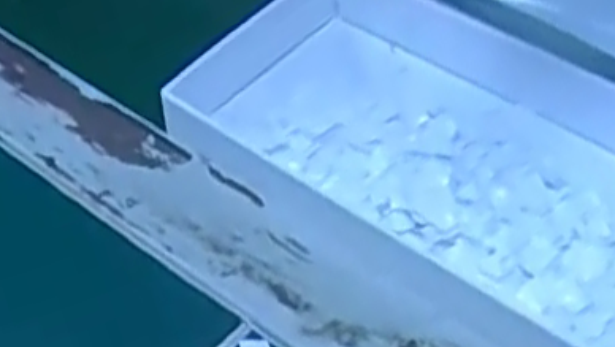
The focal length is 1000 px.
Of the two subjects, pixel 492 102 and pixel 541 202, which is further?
pixel 492 102

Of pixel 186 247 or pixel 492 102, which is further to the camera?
pixel 492 102

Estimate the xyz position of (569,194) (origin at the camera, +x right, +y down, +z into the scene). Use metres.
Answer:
(0.086, 0.007, 0.335)

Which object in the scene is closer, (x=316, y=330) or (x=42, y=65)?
(x=316, y=330)

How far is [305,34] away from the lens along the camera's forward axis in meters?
0.39

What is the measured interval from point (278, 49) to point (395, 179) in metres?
0.08

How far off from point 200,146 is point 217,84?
0.03m

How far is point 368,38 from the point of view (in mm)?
389

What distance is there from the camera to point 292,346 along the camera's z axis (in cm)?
29.4

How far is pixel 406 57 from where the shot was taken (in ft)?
1.26

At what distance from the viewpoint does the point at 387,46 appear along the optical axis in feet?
1.27

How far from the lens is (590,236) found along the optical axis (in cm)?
32.2

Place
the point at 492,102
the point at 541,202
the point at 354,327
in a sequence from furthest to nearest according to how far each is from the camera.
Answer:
the point at 492,102, the point at 541,202, the point at 354,327

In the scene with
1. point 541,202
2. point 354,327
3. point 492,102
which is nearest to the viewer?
point 354,327

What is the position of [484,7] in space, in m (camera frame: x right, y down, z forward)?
(0.066, -0.063, 0.383)

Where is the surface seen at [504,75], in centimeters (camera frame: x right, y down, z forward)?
(7.2, -3.6, 37.3)

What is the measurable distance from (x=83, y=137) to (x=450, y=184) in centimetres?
13.0

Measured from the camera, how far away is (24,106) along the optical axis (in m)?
0.36

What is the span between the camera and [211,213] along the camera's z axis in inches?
12.82

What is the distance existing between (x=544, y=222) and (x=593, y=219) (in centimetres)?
1.6

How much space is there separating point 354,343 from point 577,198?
95 mm

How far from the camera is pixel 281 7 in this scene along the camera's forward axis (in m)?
0.37
